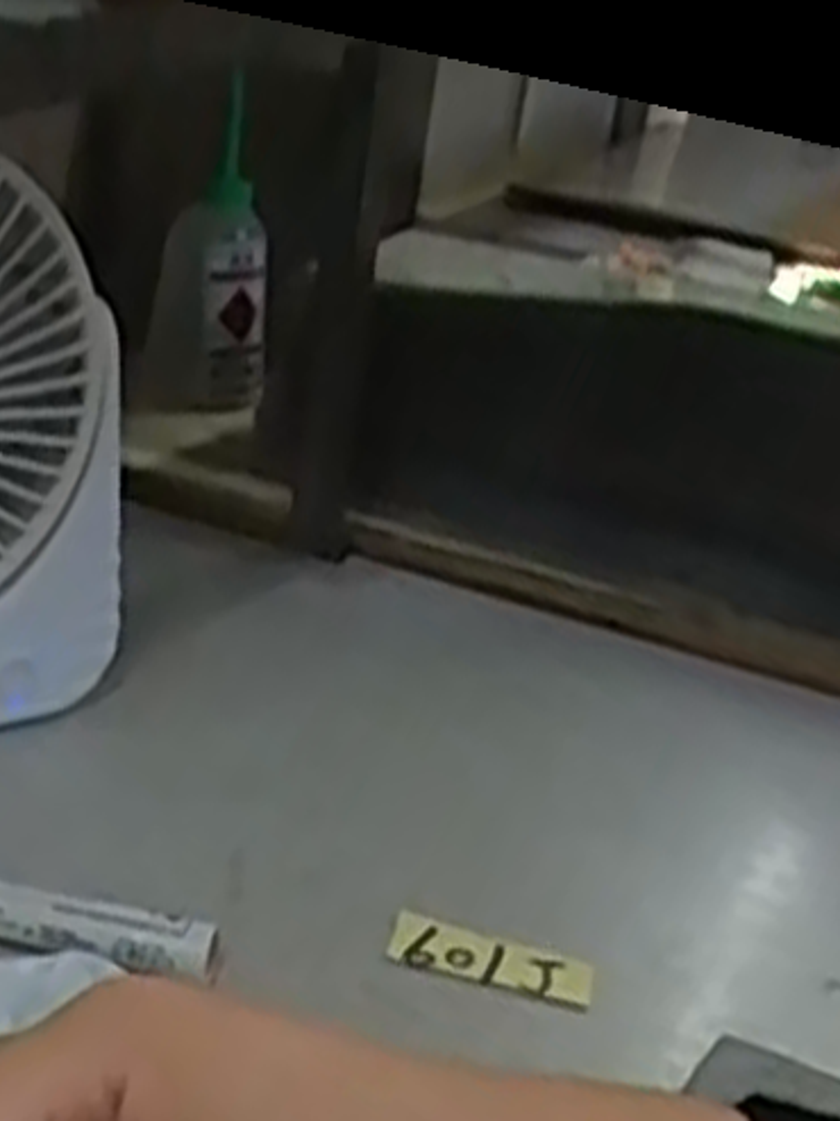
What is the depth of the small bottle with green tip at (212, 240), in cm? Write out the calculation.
Opposite edges: (233, 71), (210, 411)
Physical size ≈ 16.8 cm
Size in pixels = √((233 - 210)² + (411 - 71)²) = 341 px
Focal length ≈ 1820 px
Distance from the camera = focal length × physical size / size in pixels = 1820 × 16.8 / 341 = 89.7 cm
